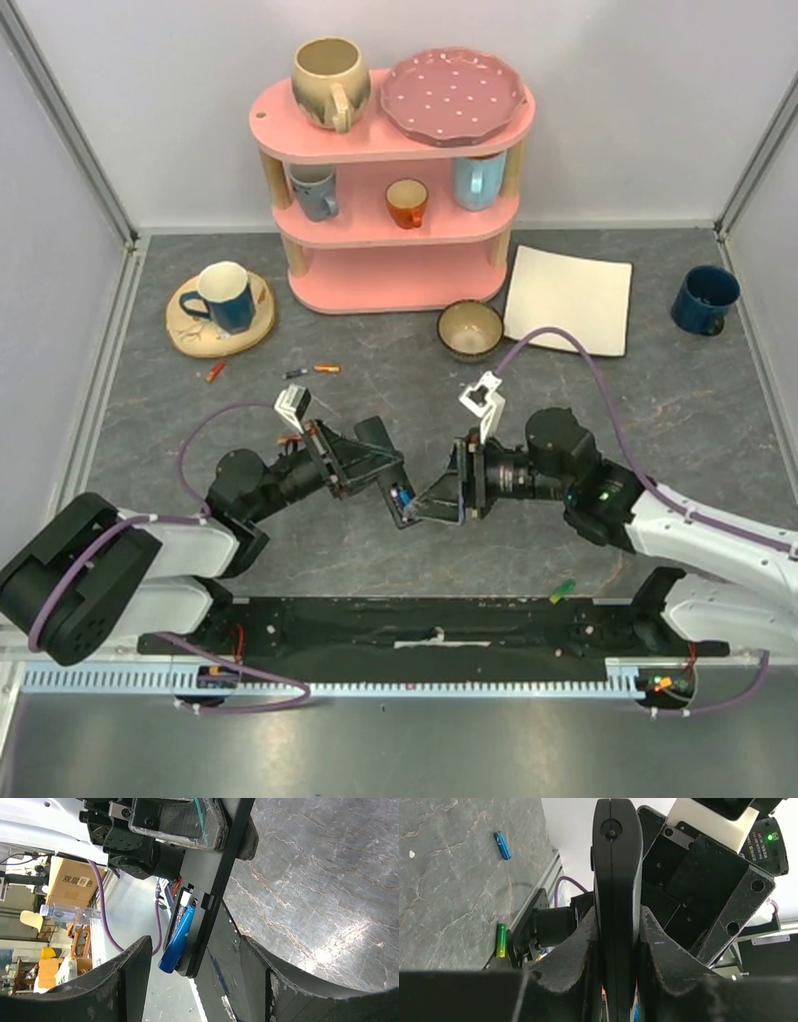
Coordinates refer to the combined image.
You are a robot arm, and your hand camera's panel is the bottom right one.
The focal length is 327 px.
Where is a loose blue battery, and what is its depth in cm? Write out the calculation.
Pixel: (502, 845)
Endpoints: (497, 832), (508, 859)
Size in the image = √((508 - 497)² + (859 - 832)²) = 29 px
Real size ≈ 4.1 cm
Depth = focal length × real size / size in the image = 327 × 4.1 / 29 = 46.2 cm
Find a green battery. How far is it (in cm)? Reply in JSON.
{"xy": [501, 940], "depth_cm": 40.4}
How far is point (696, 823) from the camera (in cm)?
23.7
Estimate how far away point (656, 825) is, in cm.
22.0
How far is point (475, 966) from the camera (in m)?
0.35
